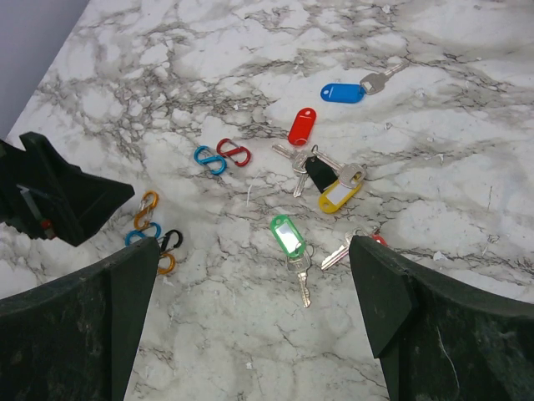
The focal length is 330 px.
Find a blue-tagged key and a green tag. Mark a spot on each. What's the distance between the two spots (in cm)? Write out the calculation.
Blue-tagged key: pixel (335, 92), depth ≈ 35.7 cm
Green tag: pixel (292, 242), depth ≈ 32.1 cm
Gap across the image ≈ 16.6 cm
Depth gap = 35.7 - 32.1 = 3.6 cm
Distance = sqrt(gap across the image^2 + depth gap^2) = sqrt(16.6^2 + 3.6^2) = 17.0 cm
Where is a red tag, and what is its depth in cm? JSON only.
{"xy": [303, 124], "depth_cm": 35.7}
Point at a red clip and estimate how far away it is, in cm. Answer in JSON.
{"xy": [239, 149], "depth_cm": 37.9}
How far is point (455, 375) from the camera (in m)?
0.07
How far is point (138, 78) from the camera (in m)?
0.50
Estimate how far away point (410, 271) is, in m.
0.10
